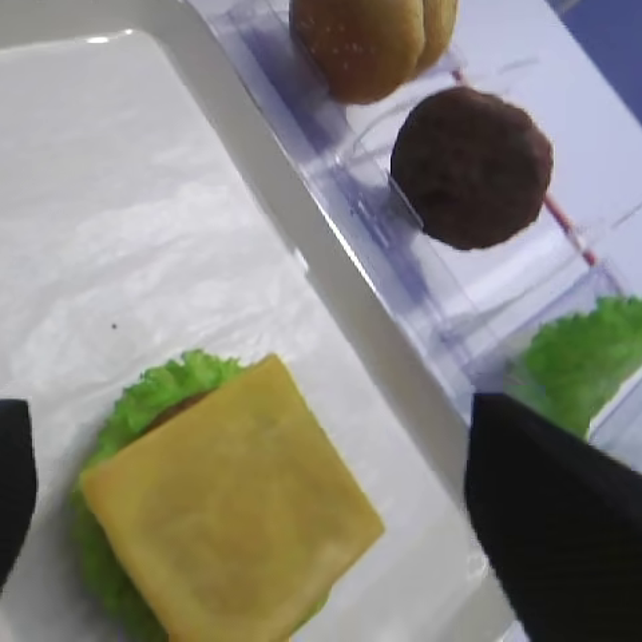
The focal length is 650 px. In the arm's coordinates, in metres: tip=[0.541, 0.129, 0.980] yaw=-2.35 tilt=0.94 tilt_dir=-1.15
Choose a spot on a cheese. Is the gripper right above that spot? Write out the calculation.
Cheese: pixel (236, 515)
Spot straight below the gripper: (80, 530)
Error right in the picture: about 0.047 m
Error up in the picture: about 0.005 m
Picture right, in the arm's axes = (cos(yaw), sin(yaw)) = (cos(-2.35), sin(-2.35)) = (-0.703, -0.711)
Picture up, in the arm's axes = (-sin(yaw), cos(yaw)) = (0.711, -0.703)
Move = error right * picture right + error up * picture up = 0.047 * (-0.703, -0.711) + 0.005 * (0.711, -0.703) = (-0.029, -0.037) m
Goal = tip + move = (0.541, 0.129) + (-0.029, -0.037) = (0.512, 0.092) m
Length of the move = sqrt((-0.029)^2 + (-0.037)^2) = 0.047 m
Lined up (within 0.02 m)? 0.047 >= 0.02, so no
